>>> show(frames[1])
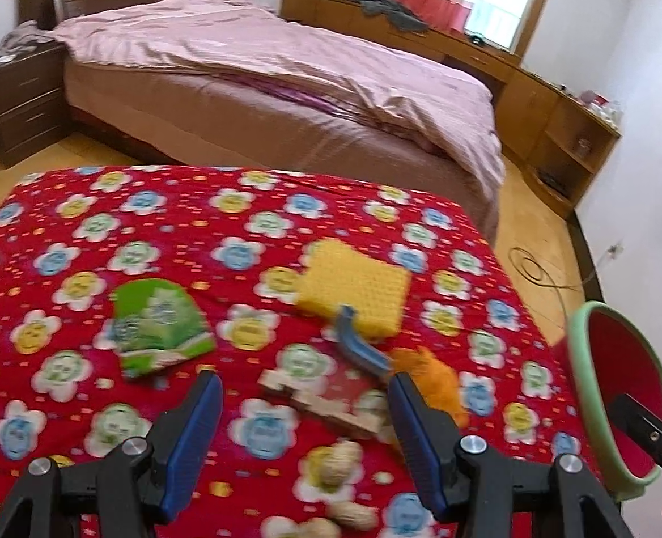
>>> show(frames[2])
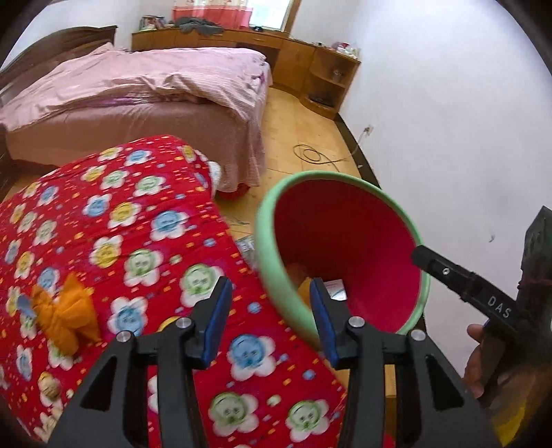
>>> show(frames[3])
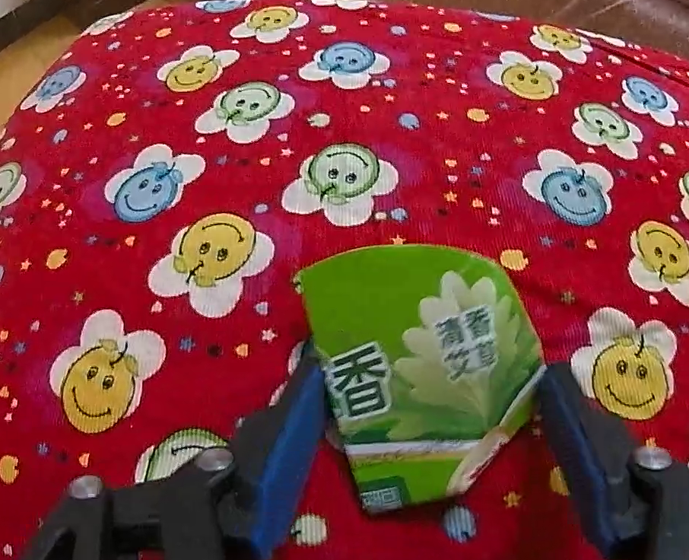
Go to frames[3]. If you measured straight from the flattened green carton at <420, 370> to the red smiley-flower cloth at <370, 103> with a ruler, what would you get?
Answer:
12 cm
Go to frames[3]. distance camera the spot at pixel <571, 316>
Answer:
13 cm
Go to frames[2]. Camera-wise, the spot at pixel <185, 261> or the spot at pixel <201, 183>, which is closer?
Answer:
the spot at pixel <185, 261>
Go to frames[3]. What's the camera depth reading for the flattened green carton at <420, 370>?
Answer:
11 cm
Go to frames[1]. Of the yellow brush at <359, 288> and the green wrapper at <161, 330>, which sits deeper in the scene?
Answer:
the yellow brush
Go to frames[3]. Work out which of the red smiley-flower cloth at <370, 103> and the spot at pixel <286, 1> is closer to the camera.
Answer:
the red smiley-flower cloth at <370, 103>
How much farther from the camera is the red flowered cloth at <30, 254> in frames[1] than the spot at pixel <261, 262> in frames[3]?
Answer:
7 cm
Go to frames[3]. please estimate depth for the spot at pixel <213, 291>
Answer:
14 cm
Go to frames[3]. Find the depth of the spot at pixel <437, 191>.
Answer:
16 cm
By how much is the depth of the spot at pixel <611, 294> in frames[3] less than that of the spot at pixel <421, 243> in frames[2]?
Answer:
12 cm
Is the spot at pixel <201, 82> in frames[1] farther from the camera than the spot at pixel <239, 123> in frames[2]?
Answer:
yes
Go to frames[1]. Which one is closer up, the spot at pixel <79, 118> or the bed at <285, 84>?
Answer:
the bed at <285, 84>
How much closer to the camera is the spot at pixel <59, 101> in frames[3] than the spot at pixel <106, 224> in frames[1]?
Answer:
7 cm
